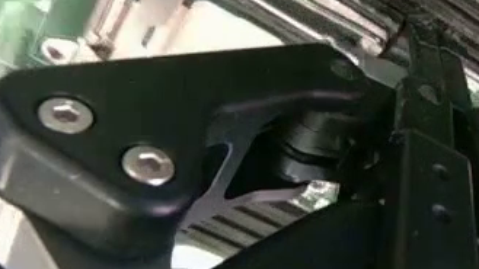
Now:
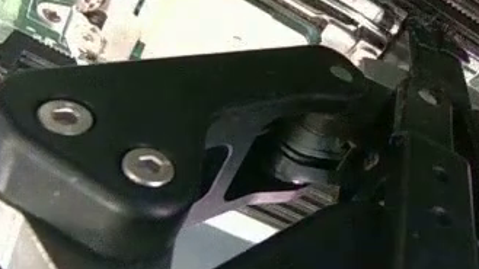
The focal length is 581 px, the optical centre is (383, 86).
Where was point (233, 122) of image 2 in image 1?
on the gripper
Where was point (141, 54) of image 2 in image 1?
hidden
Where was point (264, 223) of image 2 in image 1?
out of view
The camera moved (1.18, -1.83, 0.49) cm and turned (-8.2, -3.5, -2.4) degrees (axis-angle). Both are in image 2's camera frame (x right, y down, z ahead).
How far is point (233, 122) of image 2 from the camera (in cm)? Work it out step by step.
Match in image 1: it moves with the camera, so can't triangulate
Depth by eye: about 9.0 cm
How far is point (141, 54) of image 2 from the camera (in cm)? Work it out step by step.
Match in image 1: hidden, so can't triangulate
Depth by eye: about 17.0 cm
